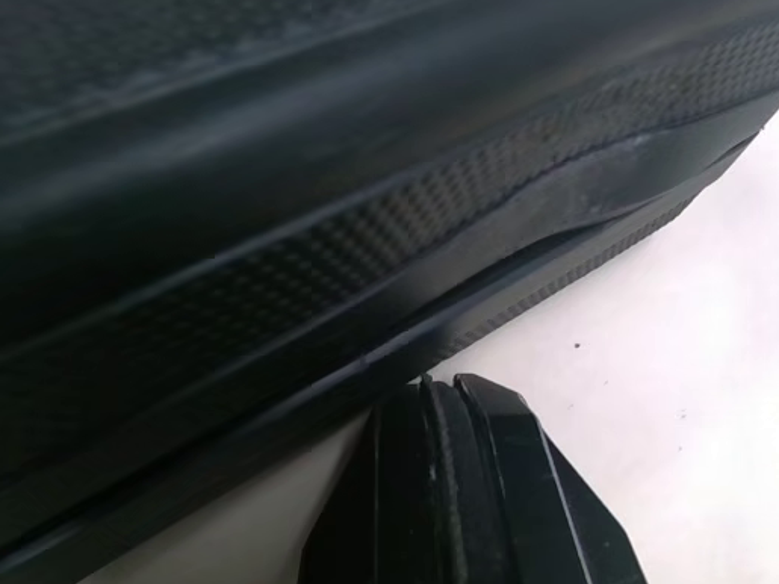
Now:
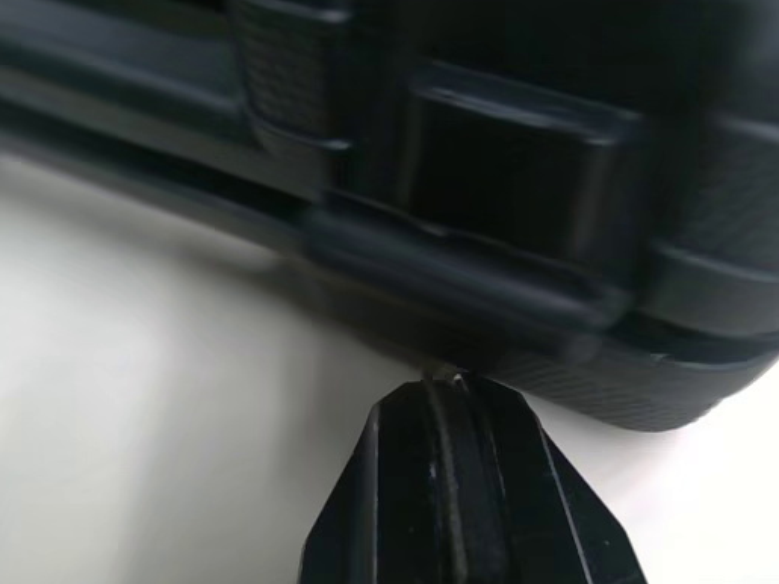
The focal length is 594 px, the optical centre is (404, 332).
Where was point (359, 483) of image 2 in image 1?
on the gripper
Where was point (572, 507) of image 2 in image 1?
on the gripper
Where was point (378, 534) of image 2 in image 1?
on the gripper
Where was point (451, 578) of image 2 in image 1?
on the gripper
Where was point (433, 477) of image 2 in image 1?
on the gripper
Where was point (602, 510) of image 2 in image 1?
on the gripper
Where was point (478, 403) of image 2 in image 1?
on the gripper
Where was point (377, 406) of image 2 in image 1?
on the gripper
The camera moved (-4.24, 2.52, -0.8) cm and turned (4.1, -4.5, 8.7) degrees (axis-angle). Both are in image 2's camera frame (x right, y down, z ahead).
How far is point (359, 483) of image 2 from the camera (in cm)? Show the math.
Match in image 1: it moves with the camera, so can't triangulate
Depth ≈ 6.5 cm
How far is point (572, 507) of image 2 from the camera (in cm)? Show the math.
Match in image 1: it moves with the camera, so can't triangulate
Depth ≈ 6.2 cm
